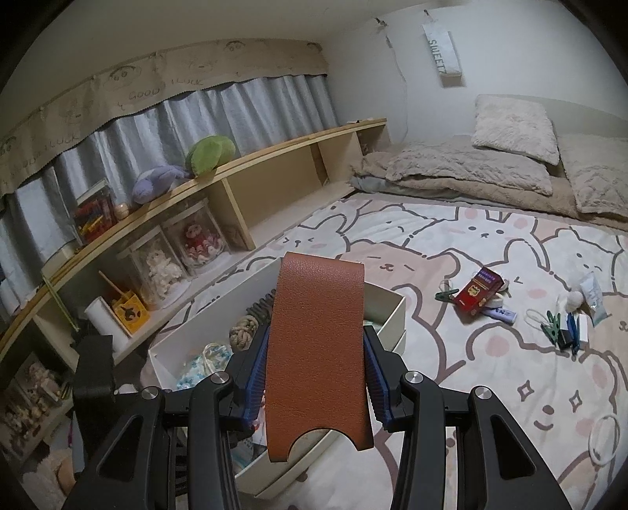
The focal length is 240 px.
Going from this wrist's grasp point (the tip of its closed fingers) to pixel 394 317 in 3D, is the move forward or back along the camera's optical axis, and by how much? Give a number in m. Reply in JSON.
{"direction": "forward", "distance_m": 0.156}

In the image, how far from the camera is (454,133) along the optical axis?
948mm

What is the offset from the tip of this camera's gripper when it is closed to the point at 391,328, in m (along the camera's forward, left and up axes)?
(0.157, -0.092, -0.036)

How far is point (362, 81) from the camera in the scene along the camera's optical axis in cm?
106.5

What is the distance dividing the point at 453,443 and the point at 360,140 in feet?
4.882

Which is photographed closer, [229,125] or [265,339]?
[265,339]

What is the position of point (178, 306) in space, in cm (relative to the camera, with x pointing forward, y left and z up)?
(59.7, 38.5, -10.0)

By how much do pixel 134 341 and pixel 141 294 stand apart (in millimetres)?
162

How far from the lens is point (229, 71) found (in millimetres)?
769

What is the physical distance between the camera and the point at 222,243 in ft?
2.485

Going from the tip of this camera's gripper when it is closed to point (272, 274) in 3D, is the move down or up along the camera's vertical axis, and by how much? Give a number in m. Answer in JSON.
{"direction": "up", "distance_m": 0.029}

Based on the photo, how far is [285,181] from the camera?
1.083 m

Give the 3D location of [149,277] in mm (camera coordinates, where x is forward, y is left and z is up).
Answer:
(578, 478, -20)

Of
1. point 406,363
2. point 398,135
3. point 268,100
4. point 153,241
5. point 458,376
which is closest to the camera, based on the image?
point 458,376

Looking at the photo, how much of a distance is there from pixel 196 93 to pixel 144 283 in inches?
30.76

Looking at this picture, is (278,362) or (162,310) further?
(162,310)

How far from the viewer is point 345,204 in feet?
3.004

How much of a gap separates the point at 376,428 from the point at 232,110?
1.200 metres

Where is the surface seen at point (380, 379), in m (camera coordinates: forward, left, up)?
(0.081, -0.024, -0.040)

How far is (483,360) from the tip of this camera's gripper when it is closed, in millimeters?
307

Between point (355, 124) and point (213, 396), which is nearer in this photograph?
point (213, 396)

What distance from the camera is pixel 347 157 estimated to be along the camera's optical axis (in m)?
1.085

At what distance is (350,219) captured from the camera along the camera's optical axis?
814mm

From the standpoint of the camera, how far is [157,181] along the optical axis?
46.1 centimetres

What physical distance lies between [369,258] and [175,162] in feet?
2.633

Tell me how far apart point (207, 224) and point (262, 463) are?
0.712m

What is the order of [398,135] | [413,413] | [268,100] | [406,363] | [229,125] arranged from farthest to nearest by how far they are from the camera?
[398,135]
[268,100]
[229,125]
[406,363]
[413,413]
